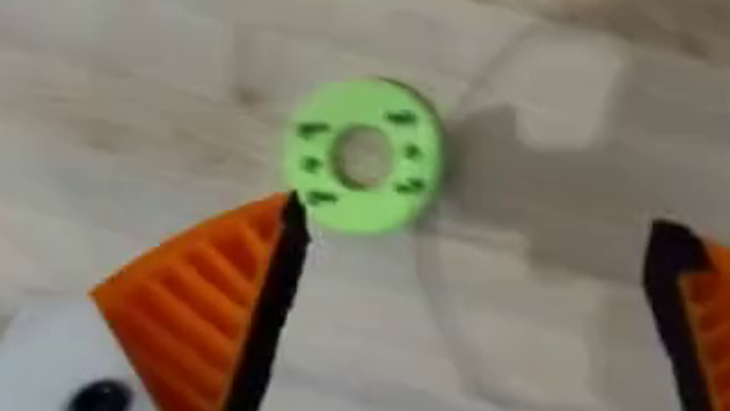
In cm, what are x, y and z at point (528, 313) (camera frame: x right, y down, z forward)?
(9.6, 6.3, 48.2)

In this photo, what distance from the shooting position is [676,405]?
18.66 inches

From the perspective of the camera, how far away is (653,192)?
0.459 meters

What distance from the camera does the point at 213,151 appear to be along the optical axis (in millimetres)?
502

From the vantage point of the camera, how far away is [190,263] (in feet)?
0.611

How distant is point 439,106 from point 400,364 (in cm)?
15.5

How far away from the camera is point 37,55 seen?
1.683ft

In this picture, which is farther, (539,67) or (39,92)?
(39,92)

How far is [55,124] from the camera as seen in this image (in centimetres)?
51.7

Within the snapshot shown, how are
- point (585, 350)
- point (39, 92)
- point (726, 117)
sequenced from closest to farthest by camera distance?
point (726, 117) → point (585, 350) → point (39, 92)

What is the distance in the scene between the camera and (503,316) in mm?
485

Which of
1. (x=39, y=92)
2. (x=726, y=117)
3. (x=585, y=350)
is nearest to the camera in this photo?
(x=726, y=117)

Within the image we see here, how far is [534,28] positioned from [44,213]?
312 mm

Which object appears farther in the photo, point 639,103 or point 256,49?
point 256,49

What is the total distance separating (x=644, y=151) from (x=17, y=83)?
1.209 ft

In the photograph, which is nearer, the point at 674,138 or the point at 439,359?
the point at 674,138

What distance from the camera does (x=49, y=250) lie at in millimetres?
531

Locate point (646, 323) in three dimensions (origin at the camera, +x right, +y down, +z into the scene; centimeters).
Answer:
(16.3, 6.8, 47.0)

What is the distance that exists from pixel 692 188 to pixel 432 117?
0.152 meters

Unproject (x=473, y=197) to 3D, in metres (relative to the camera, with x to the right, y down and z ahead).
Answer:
(0.063, -0.005, 0.478)

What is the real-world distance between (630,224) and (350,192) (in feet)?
0.527

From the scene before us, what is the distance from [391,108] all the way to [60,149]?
204 mm

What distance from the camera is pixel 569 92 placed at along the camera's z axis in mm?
459
